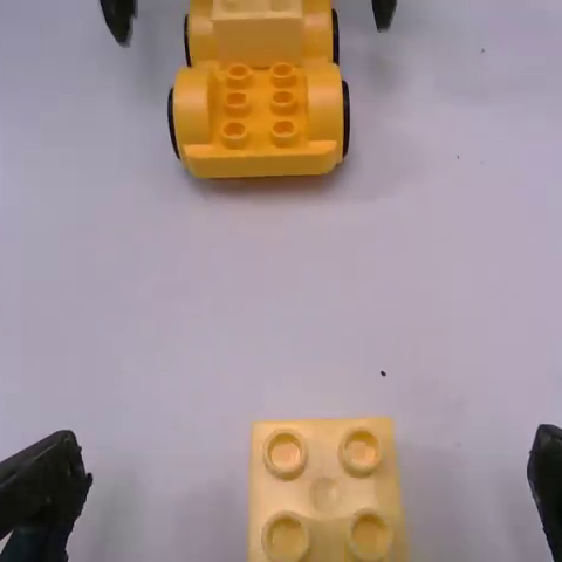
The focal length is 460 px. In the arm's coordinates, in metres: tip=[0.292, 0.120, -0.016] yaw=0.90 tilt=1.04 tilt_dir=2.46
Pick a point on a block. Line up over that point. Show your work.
Block: pixel (326, 498)
Spot straight below the gripper: (306, 459)
Error right in the picture ≈ 0.003 m
Error up in the picture ≈ -0.008 m
Picture right, in the arm's axes = (cos(yaw), sin(yaw)) = (cos(0.90), sin(0.90)) = (0.622, 0.783)
Picture up, in the arm's axes = (-sin(yaw), cos(yaw)) = (-0.783, 0.622)
Move = error right * picture right + error up * picture up = 0.003 * (0.622, 0.783) + (-0.008) * (-0.783, 0.622) = (0.008, -0.003) m
New position = tip + move = (0.292, 0.120) + (0.008, -0.003) = (0.300, 0.117) m
Distance to move = sqrt(0.008^2 + (-0.003)^2) = 0.009 m
Lined up already (within 0.02 m)? 0.009 < 0.02, so yes
